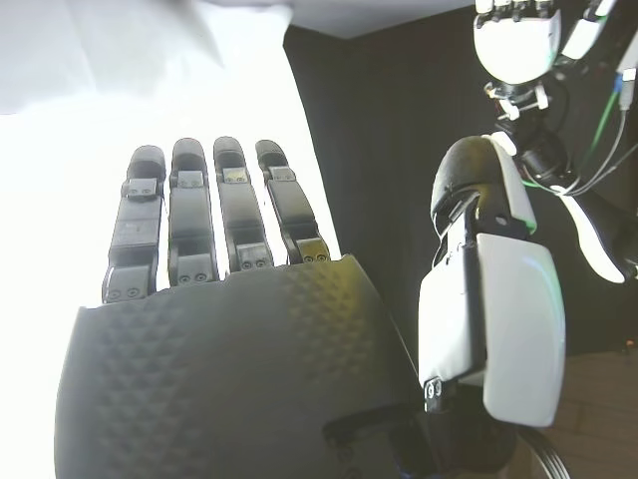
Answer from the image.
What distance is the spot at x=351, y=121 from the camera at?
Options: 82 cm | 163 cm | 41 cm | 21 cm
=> 82 cm
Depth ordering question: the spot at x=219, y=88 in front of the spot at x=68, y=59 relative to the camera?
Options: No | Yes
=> No
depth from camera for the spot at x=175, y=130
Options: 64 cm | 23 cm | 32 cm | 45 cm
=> 45 cm
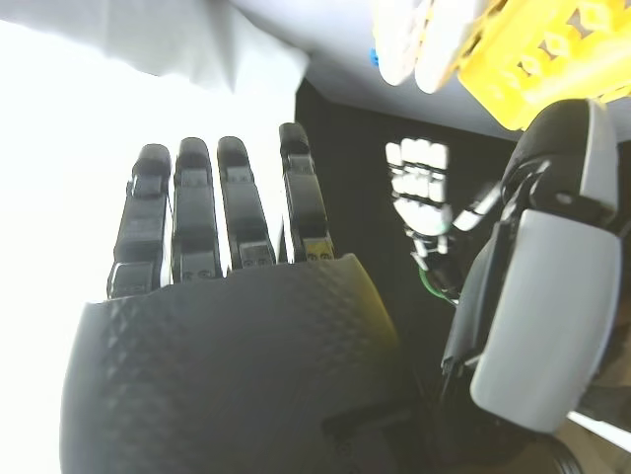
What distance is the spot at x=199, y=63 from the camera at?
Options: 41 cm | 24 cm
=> 41 cm
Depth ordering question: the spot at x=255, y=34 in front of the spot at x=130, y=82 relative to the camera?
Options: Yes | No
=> No
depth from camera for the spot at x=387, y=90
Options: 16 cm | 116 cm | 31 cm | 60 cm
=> 60 cm
